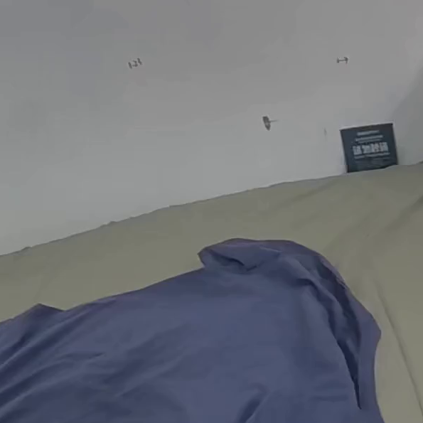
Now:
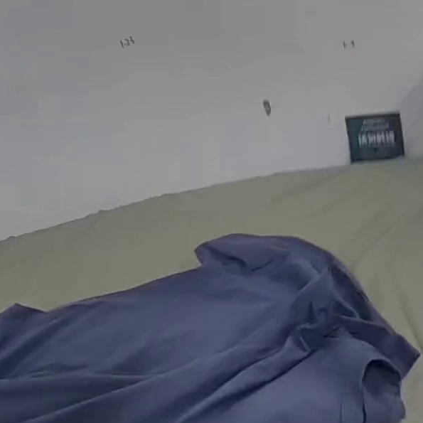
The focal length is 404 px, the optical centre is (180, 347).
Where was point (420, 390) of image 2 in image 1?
[390, 365]
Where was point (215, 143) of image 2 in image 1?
[218, 157]
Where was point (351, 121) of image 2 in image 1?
[346, 133]
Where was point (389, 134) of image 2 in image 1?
[382, 144]
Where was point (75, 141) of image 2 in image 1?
[86, 156]
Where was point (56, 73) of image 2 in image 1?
[67, 92]
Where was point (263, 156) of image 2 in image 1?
[263, 167]
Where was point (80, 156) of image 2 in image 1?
[91, 170]
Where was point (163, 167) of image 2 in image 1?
[169, 180]
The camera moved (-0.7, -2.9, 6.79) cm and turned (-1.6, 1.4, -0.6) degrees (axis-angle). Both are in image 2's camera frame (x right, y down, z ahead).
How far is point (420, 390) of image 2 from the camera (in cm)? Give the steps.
Match in image 1: (390, 365)
Lens distortion: too large to triangulate
Estimated depth ~ 32.1 cm
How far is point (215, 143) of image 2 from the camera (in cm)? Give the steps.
Match in image 1: (218, 157)
Lens distortion: too large to triangulate
Estimated depth ~ 109.2 cm
